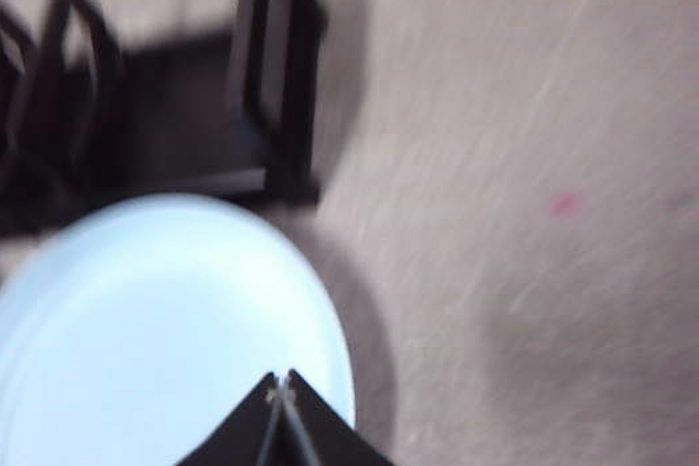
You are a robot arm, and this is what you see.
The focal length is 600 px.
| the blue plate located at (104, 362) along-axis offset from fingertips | 0.145 m |
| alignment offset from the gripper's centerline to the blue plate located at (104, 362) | left 0.087 m / down 0.077 m |
